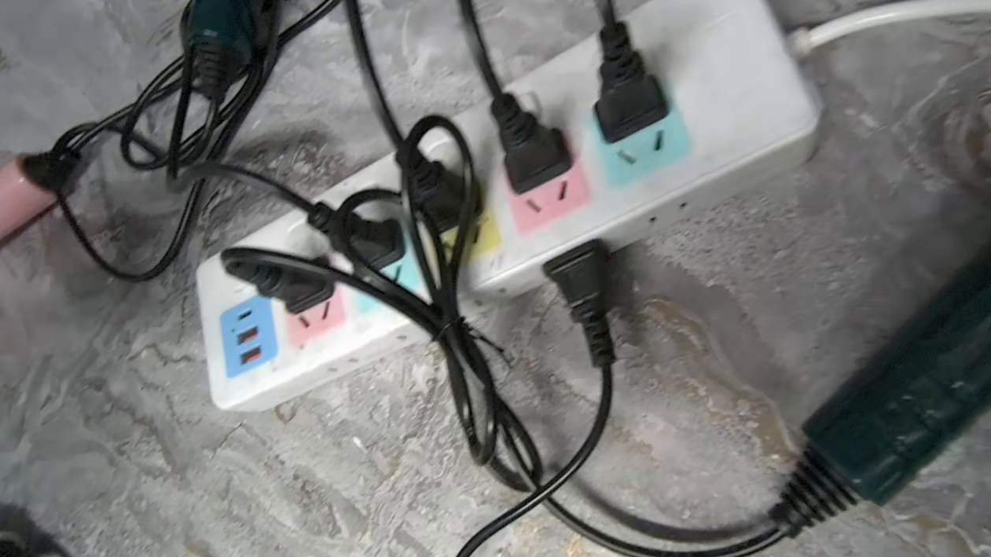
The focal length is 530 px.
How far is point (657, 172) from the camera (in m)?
0.202
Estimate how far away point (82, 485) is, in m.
0.332
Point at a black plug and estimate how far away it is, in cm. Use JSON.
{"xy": [535, 152], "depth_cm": 20.5}
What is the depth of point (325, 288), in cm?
24.6
